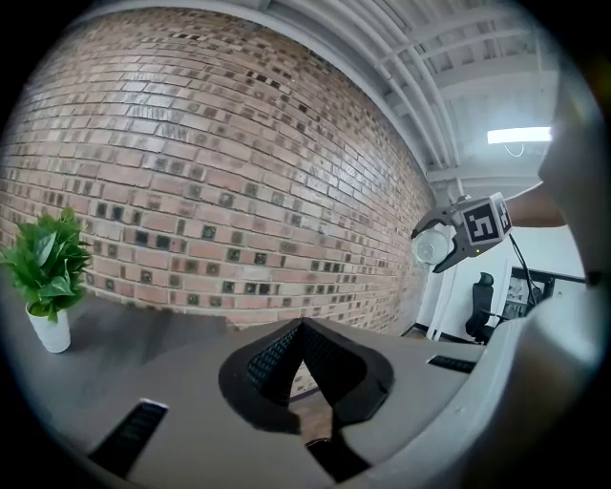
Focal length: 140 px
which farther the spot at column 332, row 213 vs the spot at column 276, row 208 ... the spot at column 332, row 213
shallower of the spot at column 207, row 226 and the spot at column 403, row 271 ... the spot at column 207, row 226
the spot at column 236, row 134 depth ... 16.5 inches
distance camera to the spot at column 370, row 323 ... 41.0 inches
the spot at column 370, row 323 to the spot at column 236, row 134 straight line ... 57.4 inches
